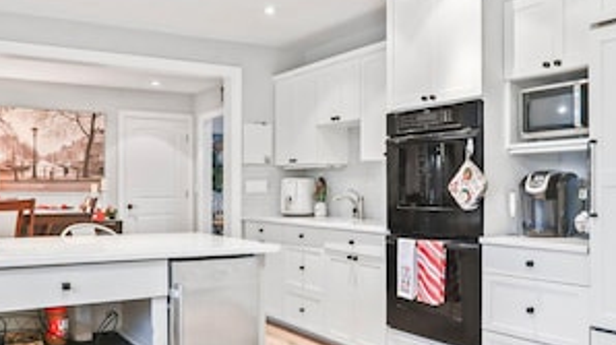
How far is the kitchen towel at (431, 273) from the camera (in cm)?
357.6
